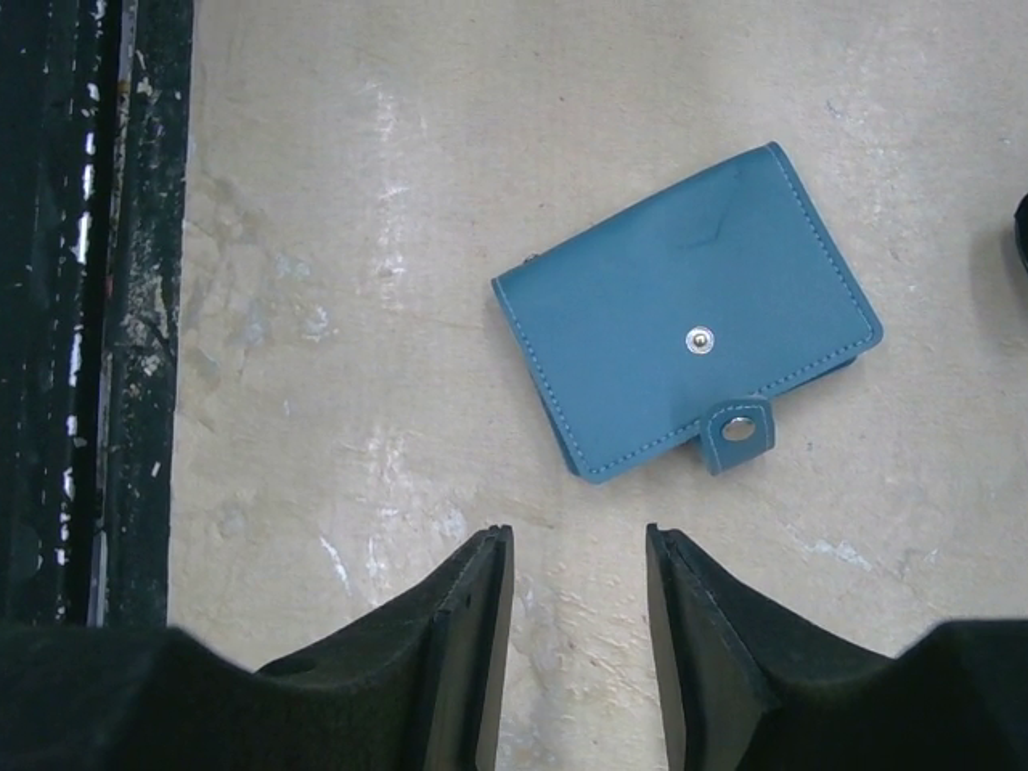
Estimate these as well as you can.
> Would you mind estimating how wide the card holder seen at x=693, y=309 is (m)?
0.104 metres.
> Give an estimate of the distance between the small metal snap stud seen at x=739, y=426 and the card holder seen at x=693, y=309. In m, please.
0.040 metres.
